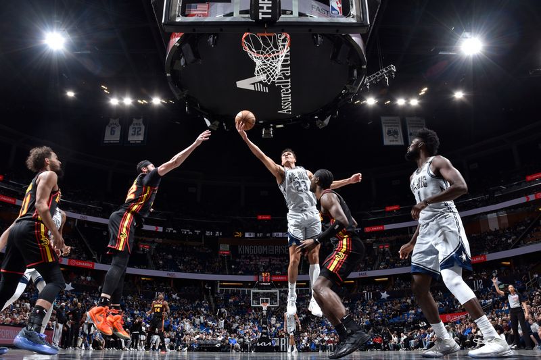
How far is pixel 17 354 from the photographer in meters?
4.18

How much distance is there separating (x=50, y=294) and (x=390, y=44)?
1625cm

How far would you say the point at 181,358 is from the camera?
15.8ft

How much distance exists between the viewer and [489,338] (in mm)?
3695

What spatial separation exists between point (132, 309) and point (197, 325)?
13.1 feet

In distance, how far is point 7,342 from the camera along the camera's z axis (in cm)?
1077

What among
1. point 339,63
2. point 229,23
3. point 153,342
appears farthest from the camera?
point 153,342

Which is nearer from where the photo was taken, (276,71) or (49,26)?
(276,71)

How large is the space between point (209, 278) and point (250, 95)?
74.0 feet

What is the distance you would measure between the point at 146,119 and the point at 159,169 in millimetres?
17578

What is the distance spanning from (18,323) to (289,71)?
11.0 meters

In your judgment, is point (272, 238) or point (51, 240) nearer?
point (51, 240)

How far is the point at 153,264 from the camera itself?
1187 inches

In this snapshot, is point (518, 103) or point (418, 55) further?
point (518, 103)

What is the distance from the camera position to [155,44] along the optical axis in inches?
647

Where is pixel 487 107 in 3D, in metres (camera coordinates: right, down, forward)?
(13.43, -4.47, 24.20)

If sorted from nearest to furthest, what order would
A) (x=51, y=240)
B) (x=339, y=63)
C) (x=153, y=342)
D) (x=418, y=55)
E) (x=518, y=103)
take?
(x=51, y=240), (x=339, y=63), (x=153, y=342), (x=418, y=55), (x=518, y=103)

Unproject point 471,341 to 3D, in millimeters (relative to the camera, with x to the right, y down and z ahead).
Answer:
(7113, 5734, 13898)

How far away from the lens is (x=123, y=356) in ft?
15.2

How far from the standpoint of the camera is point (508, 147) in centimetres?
2967

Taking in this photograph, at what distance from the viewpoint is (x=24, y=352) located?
5.34 m

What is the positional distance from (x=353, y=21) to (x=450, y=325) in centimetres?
1864

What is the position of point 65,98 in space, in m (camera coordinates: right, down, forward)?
(-11.17, -4.45, 21.31)
